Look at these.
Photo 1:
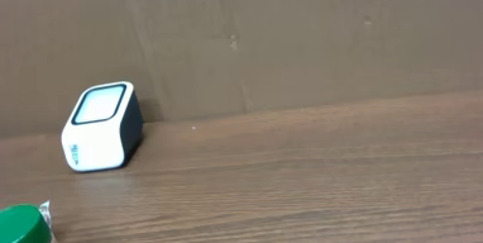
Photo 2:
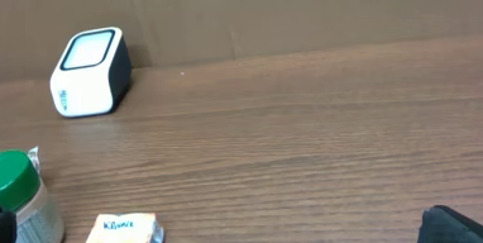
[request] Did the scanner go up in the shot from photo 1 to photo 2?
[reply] yes
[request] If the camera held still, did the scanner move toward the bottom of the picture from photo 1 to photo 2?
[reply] no
